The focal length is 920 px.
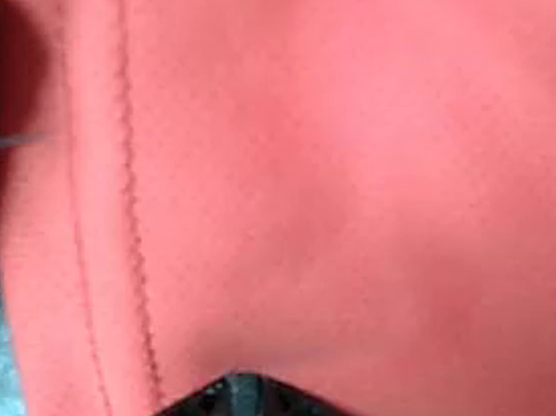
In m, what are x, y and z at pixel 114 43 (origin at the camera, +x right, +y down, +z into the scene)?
(-0.018, -0.019, 0.105)

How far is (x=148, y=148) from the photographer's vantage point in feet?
0.355

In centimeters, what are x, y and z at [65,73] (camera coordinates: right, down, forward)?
(-2.4, -1.5, 10.7)

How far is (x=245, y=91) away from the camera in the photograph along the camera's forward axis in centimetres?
10.9

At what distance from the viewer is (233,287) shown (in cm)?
11.3

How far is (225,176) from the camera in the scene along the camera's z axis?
0.110 metres

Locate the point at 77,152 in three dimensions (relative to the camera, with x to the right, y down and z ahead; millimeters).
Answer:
(-23, -6, 108)

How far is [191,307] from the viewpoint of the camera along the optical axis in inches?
4.47

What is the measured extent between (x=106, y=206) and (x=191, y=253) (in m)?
0.011

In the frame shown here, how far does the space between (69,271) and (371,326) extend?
0.038 metres

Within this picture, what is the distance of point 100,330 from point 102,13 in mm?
38

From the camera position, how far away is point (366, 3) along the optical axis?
10.8 centimetres

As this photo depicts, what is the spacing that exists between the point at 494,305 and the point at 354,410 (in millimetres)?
22

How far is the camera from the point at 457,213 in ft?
0.369

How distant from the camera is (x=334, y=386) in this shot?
0.118 m

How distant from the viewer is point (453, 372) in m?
0.117
